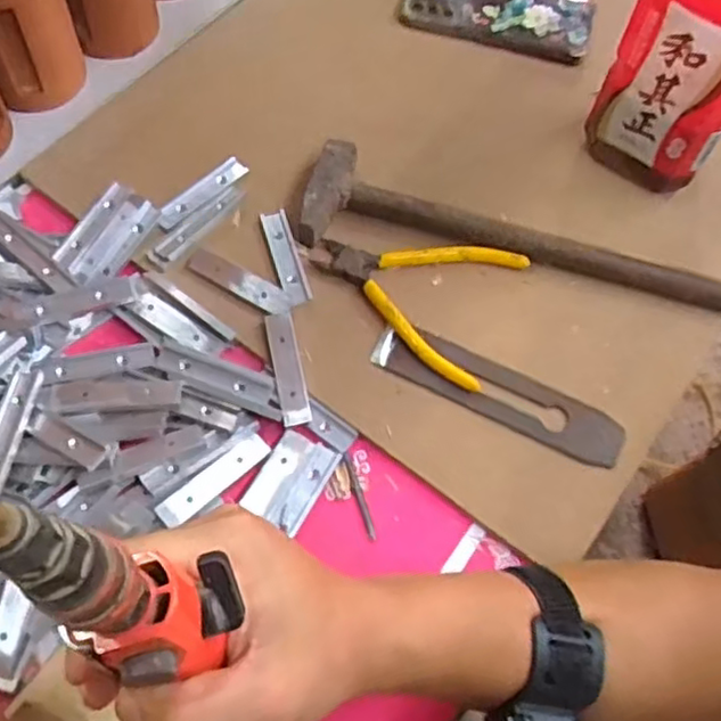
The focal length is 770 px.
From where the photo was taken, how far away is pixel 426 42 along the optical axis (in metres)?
0.634

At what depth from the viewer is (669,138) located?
0.532 metres

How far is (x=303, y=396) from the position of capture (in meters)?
0.501

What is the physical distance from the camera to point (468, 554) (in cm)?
47.8

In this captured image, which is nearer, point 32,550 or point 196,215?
point 32,550

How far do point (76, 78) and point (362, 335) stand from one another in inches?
12.33

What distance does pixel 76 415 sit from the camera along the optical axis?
47.0 centimetres

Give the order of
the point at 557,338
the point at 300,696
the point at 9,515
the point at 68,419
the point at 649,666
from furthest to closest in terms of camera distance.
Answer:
the point at 557,338 → the point at 68,419 → the point at 649,666 → the point at 300,696 → the point at 9,515

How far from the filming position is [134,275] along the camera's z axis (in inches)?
20.81

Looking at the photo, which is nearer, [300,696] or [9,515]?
[9,515]

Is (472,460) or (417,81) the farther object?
(417,81)

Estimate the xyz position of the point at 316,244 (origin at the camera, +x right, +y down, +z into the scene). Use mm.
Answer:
(-32, -84, 549)

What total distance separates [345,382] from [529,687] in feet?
0.725

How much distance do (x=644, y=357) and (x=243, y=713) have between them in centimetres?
36.2

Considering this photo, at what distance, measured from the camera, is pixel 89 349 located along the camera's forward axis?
1.691ft

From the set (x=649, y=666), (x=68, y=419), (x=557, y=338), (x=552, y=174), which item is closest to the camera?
(x=649, y=666)

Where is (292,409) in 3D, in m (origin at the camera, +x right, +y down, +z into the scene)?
(-0.044, 0.031, 0.499)

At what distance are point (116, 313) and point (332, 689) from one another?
304 mm

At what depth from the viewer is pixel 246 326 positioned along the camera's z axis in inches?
20.54

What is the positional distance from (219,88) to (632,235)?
0.346 meters

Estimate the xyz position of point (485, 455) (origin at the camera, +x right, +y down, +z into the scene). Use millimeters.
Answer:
(79, 59, 491)

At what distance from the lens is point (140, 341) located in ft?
1.693

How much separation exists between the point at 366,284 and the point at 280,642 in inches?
11.22
